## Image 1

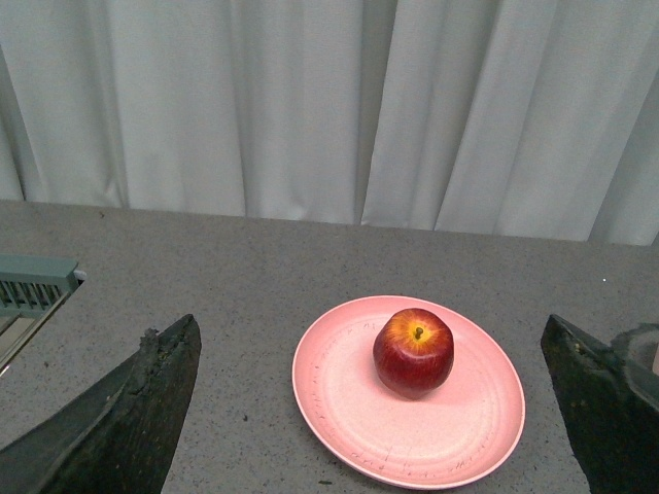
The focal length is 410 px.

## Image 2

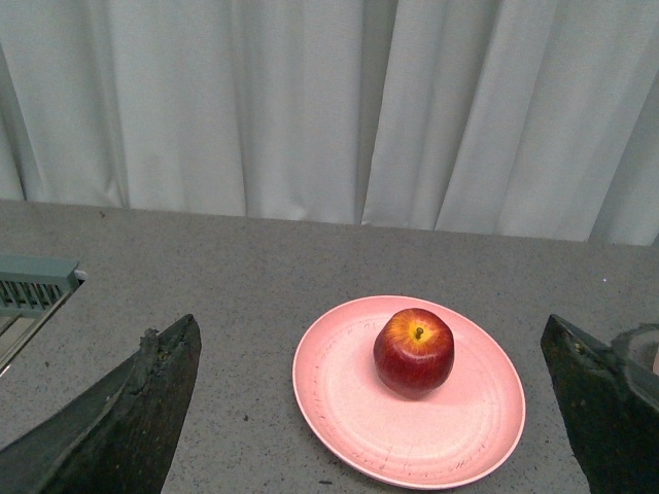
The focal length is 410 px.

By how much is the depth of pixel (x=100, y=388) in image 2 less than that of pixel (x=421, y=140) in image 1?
55.6 centimetres

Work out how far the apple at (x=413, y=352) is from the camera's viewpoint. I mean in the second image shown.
37.9 centimetres

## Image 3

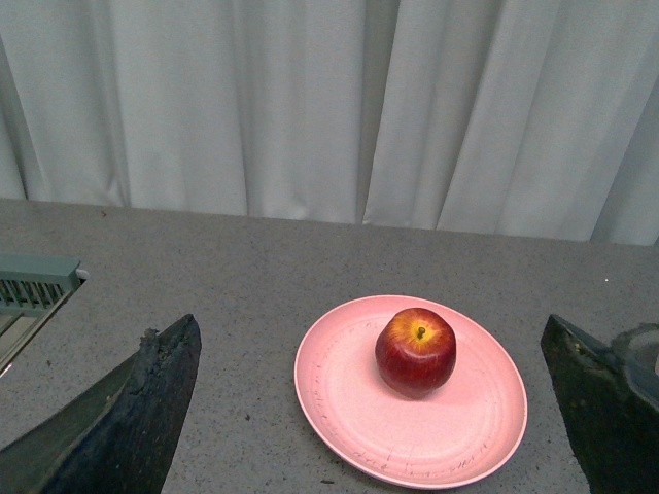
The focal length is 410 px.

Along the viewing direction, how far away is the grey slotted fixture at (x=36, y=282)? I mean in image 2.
57.2 centimetres

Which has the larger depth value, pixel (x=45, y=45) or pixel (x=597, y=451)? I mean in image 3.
pixel (x=45, y=45)

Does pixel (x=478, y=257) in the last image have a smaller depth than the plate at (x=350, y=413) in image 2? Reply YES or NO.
NO

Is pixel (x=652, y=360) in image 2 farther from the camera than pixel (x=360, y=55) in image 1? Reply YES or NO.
NO

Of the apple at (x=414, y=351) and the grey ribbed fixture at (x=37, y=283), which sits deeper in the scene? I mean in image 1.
the grey ribbed fixture

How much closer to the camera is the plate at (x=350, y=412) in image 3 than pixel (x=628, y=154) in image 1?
24.7 centimetres

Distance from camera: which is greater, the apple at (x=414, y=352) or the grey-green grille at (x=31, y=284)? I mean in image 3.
the grey-green grille

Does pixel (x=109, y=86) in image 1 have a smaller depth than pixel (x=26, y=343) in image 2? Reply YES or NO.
NO

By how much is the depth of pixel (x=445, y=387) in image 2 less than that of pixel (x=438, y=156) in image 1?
22.0 centimetres

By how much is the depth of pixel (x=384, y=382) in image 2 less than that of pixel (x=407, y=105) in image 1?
18.5 centimetres

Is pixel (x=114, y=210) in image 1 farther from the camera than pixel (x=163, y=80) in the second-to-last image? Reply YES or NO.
YES

